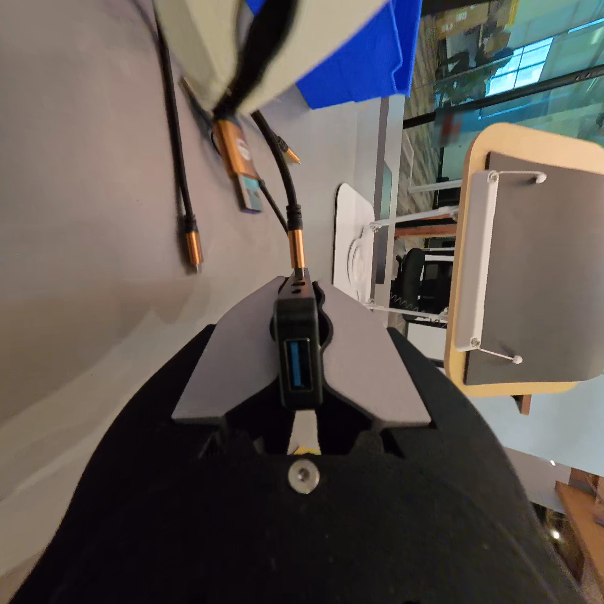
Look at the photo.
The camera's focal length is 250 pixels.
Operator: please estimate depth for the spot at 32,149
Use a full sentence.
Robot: The spot at 32,149 sits 4.3 inches from the camera.
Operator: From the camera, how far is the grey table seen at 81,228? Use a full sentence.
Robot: From where the picture was taken, the grey table seen at 81,228 is about 4.9 inches away.
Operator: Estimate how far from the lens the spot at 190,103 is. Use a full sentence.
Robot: The distance from the camera to the spot at 190,103 is 6.6 inches.
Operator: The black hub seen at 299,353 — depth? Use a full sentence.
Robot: The black hub seen at 299,353 lies at roughly 2.3 inches from the camera.
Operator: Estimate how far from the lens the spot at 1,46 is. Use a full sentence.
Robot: The spot at 1,46 has a depth from the camera of 3.9 inches.
